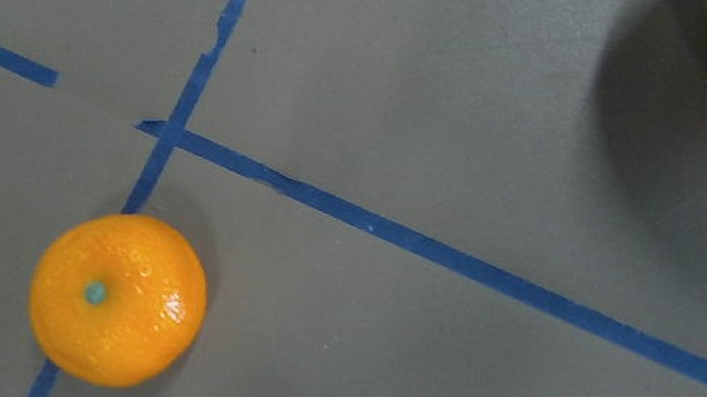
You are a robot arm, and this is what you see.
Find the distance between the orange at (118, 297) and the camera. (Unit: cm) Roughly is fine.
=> 28
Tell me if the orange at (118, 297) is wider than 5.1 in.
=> no
